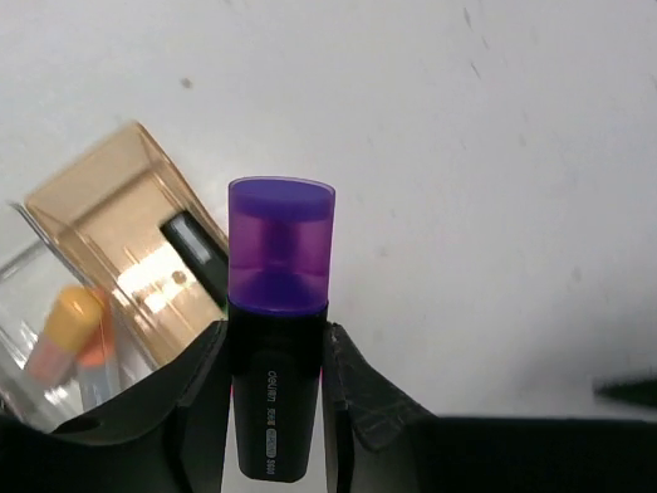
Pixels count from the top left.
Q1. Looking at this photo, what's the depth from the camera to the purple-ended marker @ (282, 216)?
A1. About 0.118 m.

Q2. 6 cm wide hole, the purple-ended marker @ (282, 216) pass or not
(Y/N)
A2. Y.

